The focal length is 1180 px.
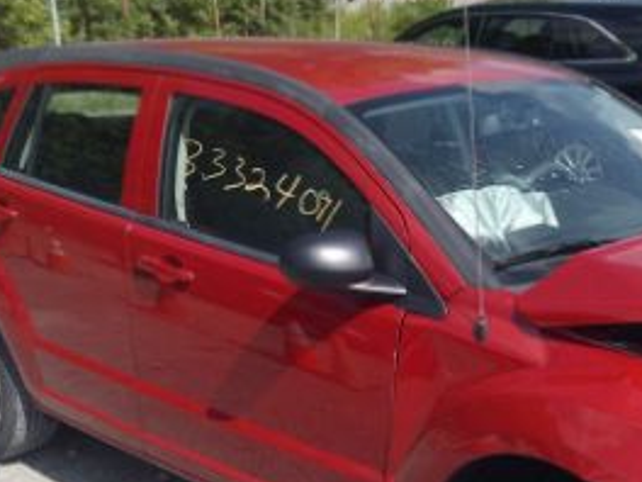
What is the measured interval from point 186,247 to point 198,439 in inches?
24.8

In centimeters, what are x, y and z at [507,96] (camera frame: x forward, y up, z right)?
(395, 48, 62)

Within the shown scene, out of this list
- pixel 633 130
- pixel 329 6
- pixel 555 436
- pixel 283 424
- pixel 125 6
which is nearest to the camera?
pixel 555 436

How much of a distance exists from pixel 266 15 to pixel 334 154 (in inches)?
885

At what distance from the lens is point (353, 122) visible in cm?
346

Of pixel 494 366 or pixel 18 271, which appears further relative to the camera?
pixel 18 271

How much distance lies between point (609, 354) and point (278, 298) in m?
1.04

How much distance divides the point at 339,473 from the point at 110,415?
3.78 ft

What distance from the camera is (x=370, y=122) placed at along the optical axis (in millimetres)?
3495

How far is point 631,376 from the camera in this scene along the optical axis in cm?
276

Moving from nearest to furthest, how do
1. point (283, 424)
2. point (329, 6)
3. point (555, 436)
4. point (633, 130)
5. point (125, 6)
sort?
point (555, 436)
point (283, 424)
point (633, 130)
point (125, 6)
point (329, 6)

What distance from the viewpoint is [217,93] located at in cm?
384

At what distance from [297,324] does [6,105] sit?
1.95 metres

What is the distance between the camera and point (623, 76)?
970cm

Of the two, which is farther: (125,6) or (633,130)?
(125,6)

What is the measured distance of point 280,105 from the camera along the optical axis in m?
3.64

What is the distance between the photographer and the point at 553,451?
274 centimetres

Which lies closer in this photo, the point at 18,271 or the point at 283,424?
the point at 283,424

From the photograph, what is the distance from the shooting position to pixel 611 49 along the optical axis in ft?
32.6

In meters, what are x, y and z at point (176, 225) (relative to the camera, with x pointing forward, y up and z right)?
(3.85, 0.05, -0.46)

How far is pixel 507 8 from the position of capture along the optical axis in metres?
10.6

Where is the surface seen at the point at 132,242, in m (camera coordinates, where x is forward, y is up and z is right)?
(3.95, -0.01, -0.62)

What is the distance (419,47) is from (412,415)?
1793 mm
